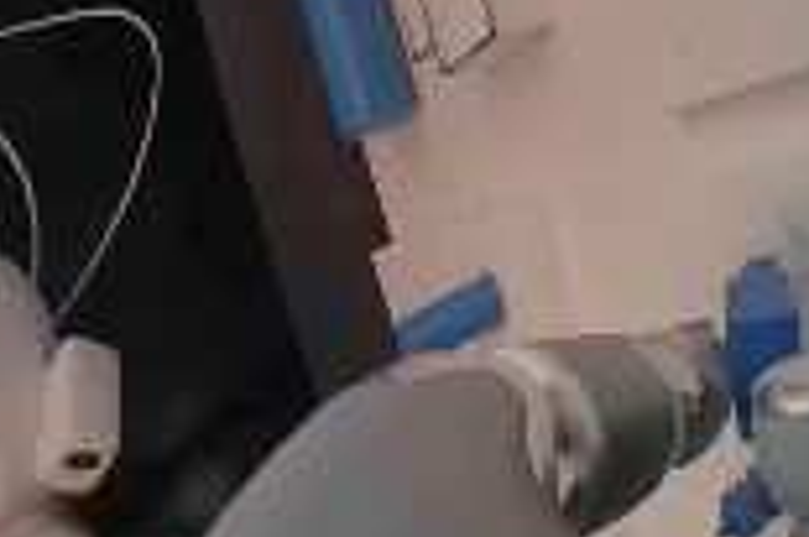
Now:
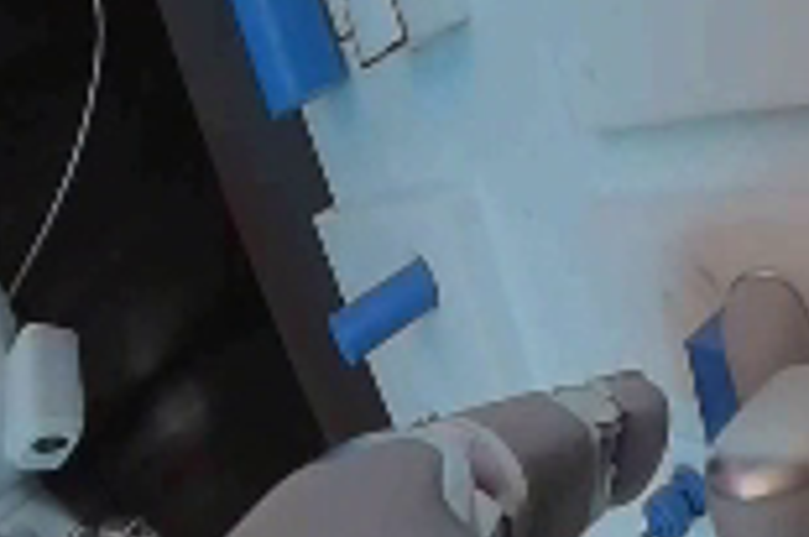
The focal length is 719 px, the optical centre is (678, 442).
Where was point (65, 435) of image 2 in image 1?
[98, 454]
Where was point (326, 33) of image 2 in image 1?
[398, 59]
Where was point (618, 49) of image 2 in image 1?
[713, 20]
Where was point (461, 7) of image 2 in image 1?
[546, 14]
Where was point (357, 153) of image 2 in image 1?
[423, 183]
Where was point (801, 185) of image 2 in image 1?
out of view
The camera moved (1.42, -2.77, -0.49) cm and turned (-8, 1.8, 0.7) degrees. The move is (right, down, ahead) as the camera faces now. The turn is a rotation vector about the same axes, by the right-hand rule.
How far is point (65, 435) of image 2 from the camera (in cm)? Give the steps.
In image 1: (98, 454)
Lens distortion: too large to triangulate
Depth ≈ 25.4 cm
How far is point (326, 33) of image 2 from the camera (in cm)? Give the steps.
In image 1: (398, 59)
Lens distortion: too large to triangulate
Depth ≈ 22.5 cm
